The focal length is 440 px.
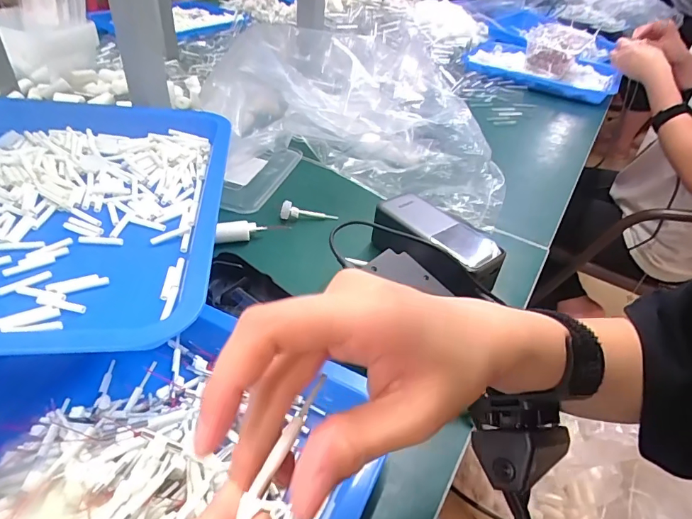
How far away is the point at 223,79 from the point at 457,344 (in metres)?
0.499

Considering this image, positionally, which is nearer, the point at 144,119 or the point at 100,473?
the point at 100,473

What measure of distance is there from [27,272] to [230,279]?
0.478 feet

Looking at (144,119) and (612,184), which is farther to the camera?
(612,184)

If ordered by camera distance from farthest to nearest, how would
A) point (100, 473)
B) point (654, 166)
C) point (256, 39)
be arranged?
point (654, 166)
point (256, 39)
point (100, 473)

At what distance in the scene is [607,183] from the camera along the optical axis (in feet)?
3.483

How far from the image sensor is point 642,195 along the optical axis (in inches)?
36.42

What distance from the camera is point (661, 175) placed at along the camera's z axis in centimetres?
89.3

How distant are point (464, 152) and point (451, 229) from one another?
4.19 inches

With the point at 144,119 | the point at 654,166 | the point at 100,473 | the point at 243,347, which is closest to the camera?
the point at 243,347

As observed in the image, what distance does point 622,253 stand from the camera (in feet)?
3.210

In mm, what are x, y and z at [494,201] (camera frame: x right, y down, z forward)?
(176, -68, 523)

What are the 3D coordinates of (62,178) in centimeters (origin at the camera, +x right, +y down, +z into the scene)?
(-24.7, -7.1, 38.5)

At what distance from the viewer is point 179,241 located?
1.118ft

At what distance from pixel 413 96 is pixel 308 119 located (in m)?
0.169

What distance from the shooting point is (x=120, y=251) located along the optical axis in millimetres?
328

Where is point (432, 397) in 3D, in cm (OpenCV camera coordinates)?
(3.1, 4.9, 15.7)

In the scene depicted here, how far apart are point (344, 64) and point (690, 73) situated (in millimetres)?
822

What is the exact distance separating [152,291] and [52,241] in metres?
0.093

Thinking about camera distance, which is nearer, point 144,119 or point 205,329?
point 205,329

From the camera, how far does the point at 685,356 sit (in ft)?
0.825

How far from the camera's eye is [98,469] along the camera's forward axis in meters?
0.227

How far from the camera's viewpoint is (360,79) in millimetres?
575
